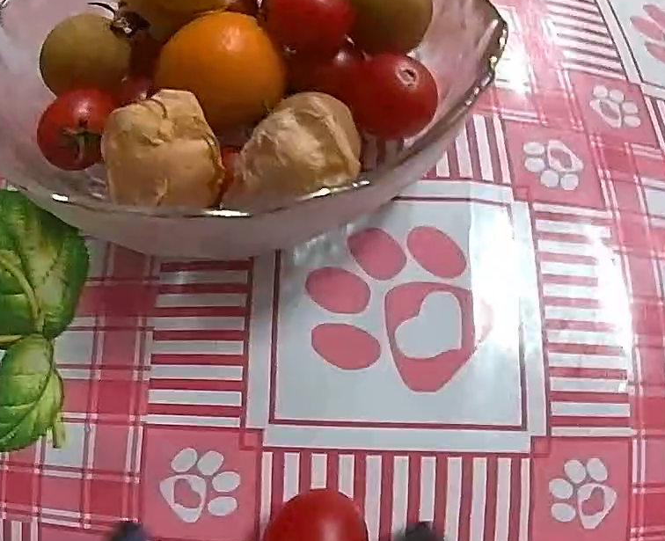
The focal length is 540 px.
Which is the more faraway one, the point at 236,532 or the point at 464,347? Reply in plain English.

The point at 464,347 is farther.

Depth ordering question: the point at 527,92 in front of the point at 500,416 relative to the camera?

No.

What's the depth to the point at 417,331? Reply in plain English.

Depth: 147mm.

Compute the depth of the point at 425,186 in camera coordinates. Reply in plain English.

Looks like 164mm.

